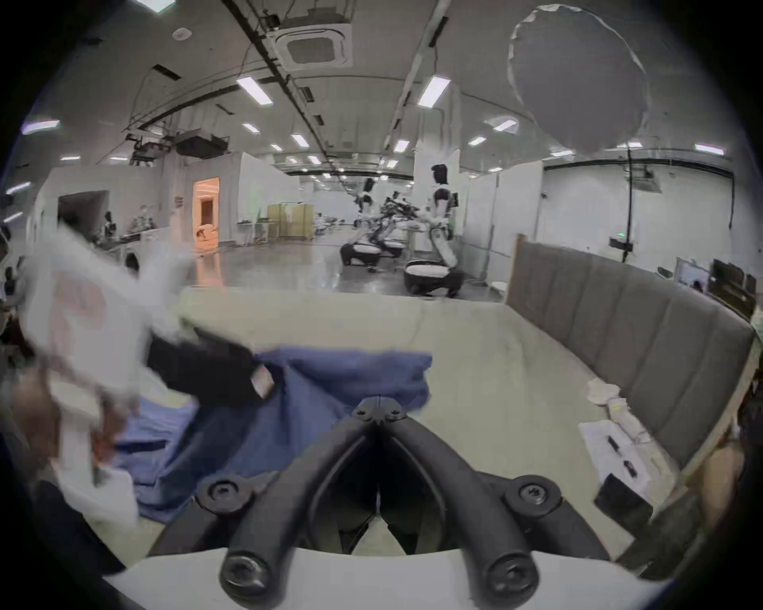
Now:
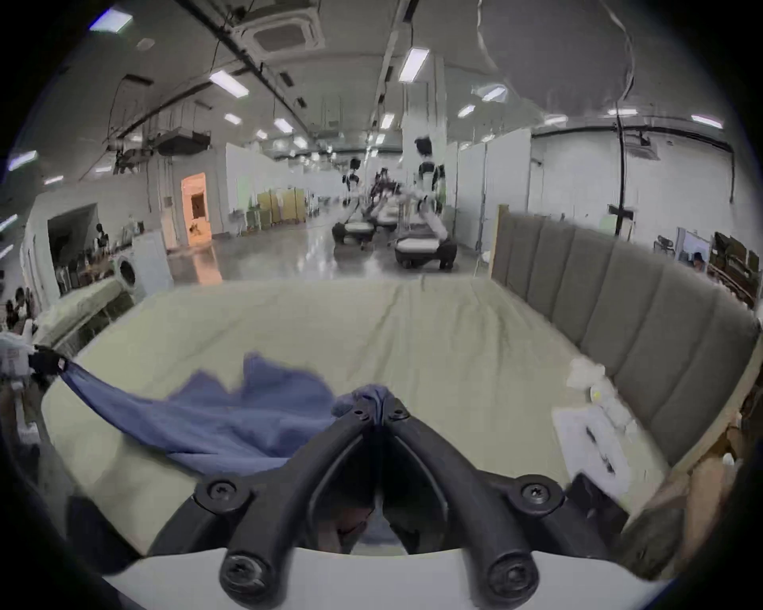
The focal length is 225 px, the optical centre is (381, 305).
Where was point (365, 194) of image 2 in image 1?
[375, 216]
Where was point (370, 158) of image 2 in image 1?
[380, 182]
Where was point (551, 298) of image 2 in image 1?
[568, 323]
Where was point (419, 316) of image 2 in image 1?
[444, 336]
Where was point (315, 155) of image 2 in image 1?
[326, 174]
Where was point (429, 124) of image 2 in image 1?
[442, 152]
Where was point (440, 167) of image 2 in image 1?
[454, 194]
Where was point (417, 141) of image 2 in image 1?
[435, 166]
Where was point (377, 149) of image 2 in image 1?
[387, 173]
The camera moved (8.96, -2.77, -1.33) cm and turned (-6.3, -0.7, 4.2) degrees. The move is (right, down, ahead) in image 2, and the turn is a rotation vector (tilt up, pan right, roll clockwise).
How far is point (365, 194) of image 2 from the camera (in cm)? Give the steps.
Same point in image 1: (375, 216)
Lens distortion: too large to triangulate
Depth ~ 343.1 cm
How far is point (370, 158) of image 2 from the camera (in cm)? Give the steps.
Same point in image 1: (380, 182)
Lens distortion: too large to triangulate
Depth ~ 676.4 cm
